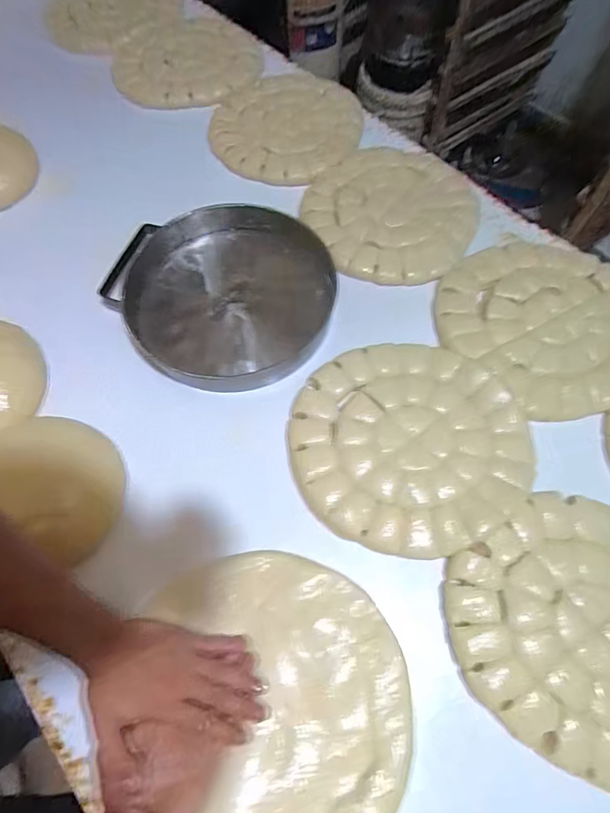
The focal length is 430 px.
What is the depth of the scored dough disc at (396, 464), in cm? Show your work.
Edges: (287, 451), (534, 451)
True span ≈ 32.9 cm
Span in the image = 534 - 287 = 247 px
Depth = focal length · true span / span in the image = 430 · 32.9 / 247 = 57.3 cm
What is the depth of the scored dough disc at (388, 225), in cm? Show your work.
Edges: (298, 216), (479, 216)
True span ≈ 31.2 cm
Span in the image = 479 - 298 = 181 px
Depth = focal length · true span / span in the image = 430 · 31.2 / 181 = 74.1 cm
